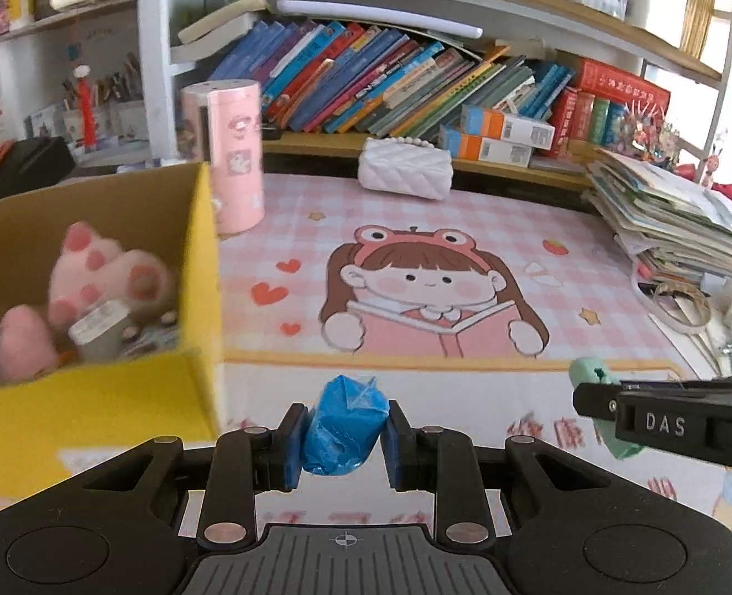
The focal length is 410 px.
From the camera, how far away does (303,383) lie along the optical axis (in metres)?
0.289

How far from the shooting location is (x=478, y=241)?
19.00 inches

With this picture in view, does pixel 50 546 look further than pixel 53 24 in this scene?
No

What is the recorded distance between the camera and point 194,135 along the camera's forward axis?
14.53 inches

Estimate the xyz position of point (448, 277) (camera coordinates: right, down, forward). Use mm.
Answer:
(84, -20, 413)

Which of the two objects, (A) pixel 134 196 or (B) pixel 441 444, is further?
(A) pixel 134 196

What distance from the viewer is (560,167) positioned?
629 mm

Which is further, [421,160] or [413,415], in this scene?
[421,160]

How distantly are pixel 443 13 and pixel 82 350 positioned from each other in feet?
2.369

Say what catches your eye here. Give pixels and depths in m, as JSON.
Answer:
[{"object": "white quilted purse", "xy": [404, 169], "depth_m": 0.519}, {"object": "blue crumpled wrapper", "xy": [344, 432], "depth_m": 0.116}, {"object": "yellow cardboard box", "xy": [70, 418], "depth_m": 0.145}, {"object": "pink cylinder", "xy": [225, 158], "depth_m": 0.384}]

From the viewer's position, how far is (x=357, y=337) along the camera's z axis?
1.091 feet

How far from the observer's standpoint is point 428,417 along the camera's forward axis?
275 mm

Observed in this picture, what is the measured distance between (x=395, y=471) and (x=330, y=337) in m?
0.235

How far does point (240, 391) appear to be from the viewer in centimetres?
27.6

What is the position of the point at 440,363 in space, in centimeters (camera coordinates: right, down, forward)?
(5.9, 5.1, 31.8)

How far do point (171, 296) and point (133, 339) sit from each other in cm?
6.2

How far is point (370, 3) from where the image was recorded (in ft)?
1.860

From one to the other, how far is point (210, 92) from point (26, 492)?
366 mm
